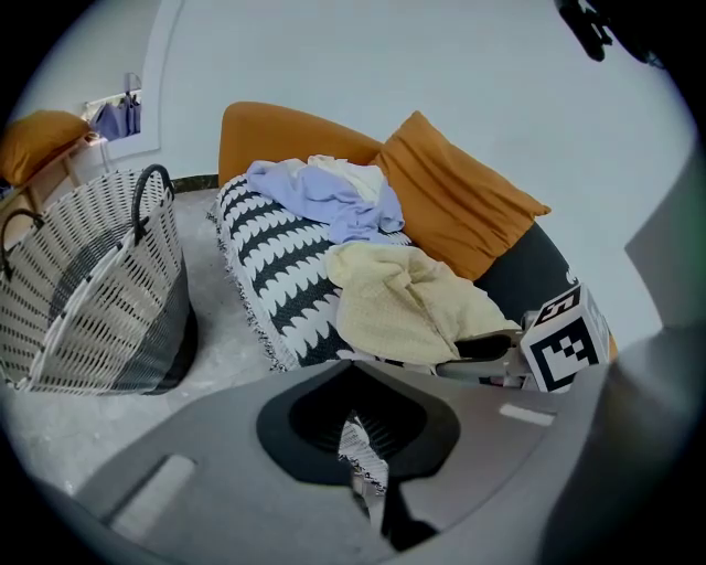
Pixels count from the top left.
Query: camera to pixel <425, 132> longer than camera to pixel <223, 307>? (yes/no)
Result: No.
Query: camera to pixel <405, 219> longer than camera to pixel <335, 298>? (yes/no)
Result: Yes.
Query: camera to pixel <461, 163> longer than camera to pixel <298, 315>? (yes/no)
Result: Yes.
Query: Guess how far pixel <365, 244> is from the lens. Use cm. Roughly is fine.
Result: 23
